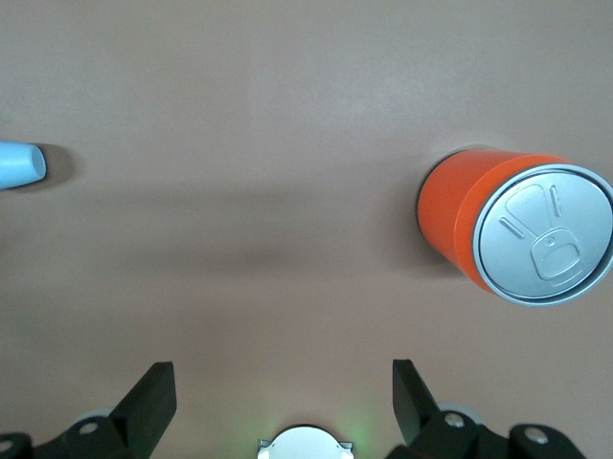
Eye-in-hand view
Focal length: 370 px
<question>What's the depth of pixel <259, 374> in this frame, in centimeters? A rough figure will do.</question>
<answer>Approximately 69 centimeters</answer>
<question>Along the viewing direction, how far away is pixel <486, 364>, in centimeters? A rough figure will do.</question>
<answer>Approximately 68 centimeters</answer>
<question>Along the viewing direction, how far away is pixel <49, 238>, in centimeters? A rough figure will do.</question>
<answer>Approximately 63 centimeters</answer>
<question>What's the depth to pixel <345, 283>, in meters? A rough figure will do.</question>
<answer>Approximately 0.64 meters</answer>
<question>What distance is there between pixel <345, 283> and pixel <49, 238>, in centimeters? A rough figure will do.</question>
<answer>Approximately 52 centimeters</answer>
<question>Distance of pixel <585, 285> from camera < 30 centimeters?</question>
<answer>Nope</answer>
